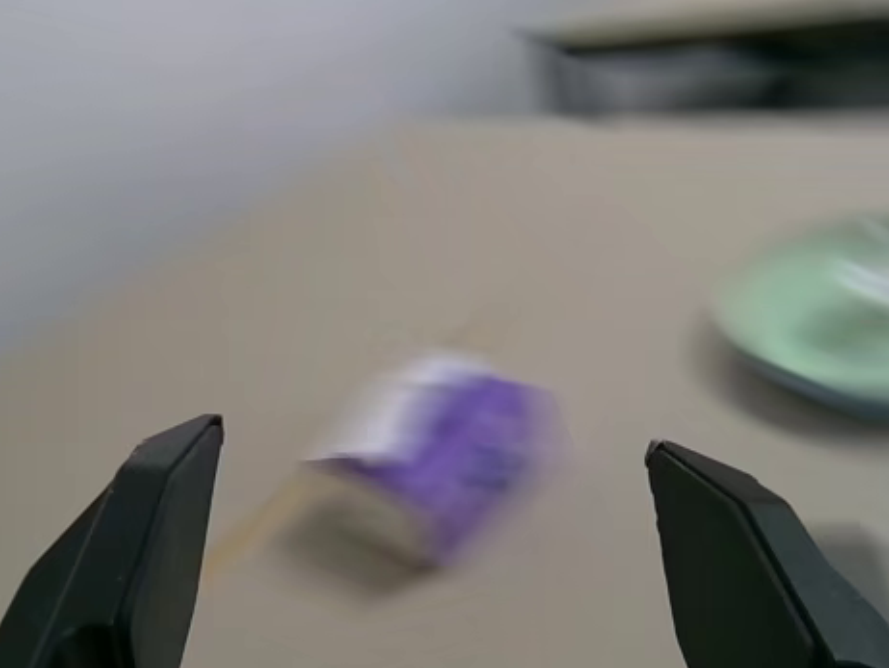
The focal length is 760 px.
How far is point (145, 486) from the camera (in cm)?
10.1
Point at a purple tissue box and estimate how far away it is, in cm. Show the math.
Pixel: (430, 455)
Endpoints: (361, 538), (495, 376)
Size in pixels = sqrt((495 - 361)**2 + (538 - 376)**2) = 210 px
Actual size ~ 13.4 cm
Distance = focal length * actual size / size in pixels = 760 * 13.4 / 210 = 48.5 cm
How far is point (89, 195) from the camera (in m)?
1.04
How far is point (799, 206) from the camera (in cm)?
65.6
